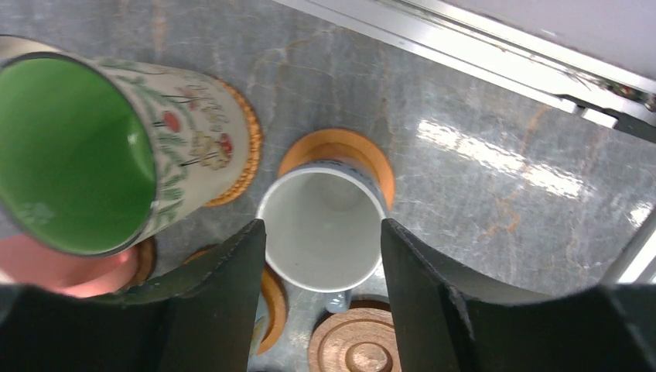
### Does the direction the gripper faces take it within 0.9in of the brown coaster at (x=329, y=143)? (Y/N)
N.

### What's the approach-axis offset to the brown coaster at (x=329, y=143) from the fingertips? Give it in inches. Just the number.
3.9

